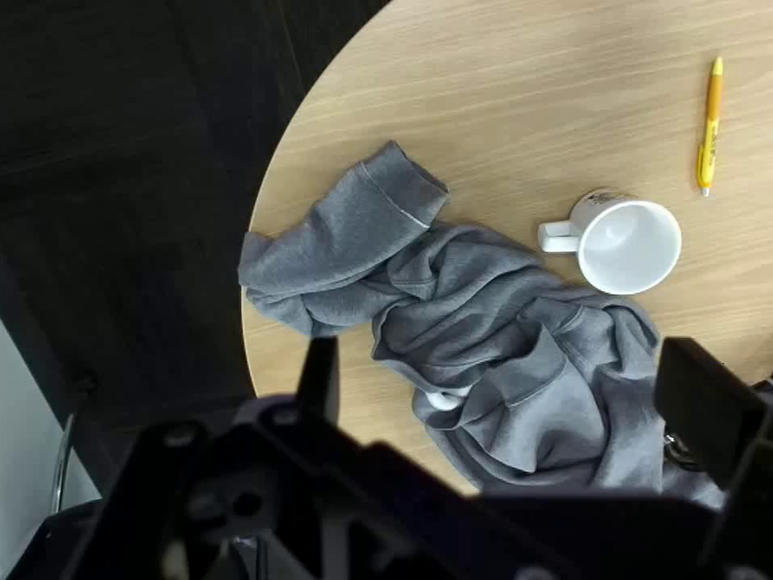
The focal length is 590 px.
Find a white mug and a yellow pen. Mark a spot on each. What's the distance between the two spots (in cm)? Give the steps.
White mug: pixel (622, 242), depth ≈ 61.5 cm
Yellow pen: pixel (710, 121), depth ≈ 59.0 cm
Difference in the image plane ≈ 14.2 cm
Depth difference = 61.5 - 59.0 = 2.5 cm
Distance = sqrt(difference in the image plane^2 + depth difference^2) = sqrt(14.2^2 + 2.5^2) = 14.4 cm
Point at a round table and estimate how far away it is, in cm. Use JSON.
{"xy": [526, 97], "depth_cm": 59.3}
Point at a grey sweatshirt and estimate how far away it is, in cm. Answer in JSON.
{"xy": [546, 382], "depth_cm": 61.9}
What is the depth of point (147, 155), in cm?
140.4
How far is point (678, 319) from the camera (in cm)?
68.7
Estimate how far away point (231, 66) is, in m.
1.313
